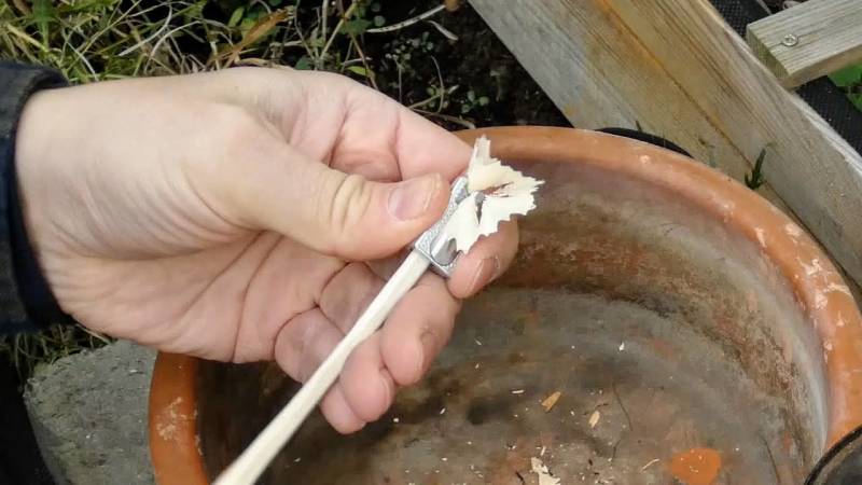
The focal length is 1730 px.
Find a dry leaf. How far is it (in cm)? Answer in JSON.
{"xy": [255, 33], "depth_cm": 66.7}
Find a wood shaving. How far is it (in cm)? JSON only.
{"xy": [496, 197], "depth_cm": 47.5}
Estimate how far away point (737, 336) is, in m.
0.505
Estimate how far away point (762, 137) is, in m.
0.575
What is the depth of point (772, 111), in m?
0.563
